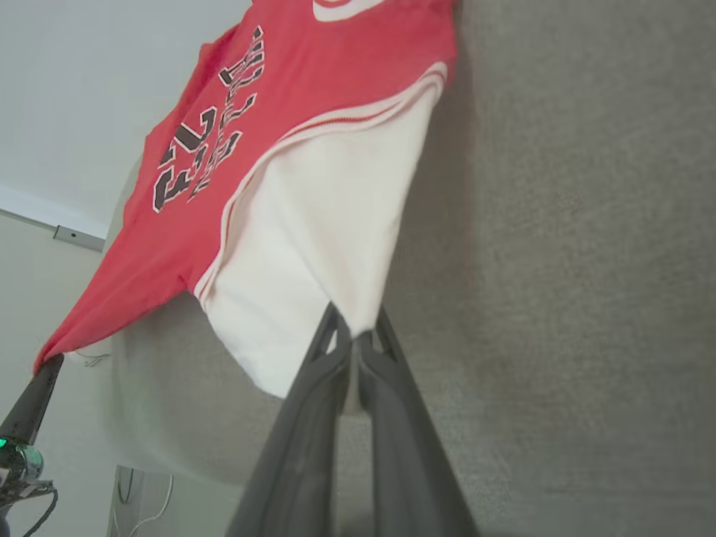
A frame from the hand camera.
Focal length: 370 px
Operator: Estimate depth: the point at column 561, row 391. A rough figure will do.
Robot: about 10 cm
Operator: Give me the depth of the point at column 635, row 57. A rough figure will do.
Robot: about 10 cm
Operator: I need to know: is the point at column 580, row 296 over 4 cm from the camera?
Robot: yes
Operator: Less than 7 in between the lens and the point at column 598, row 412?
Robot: yes
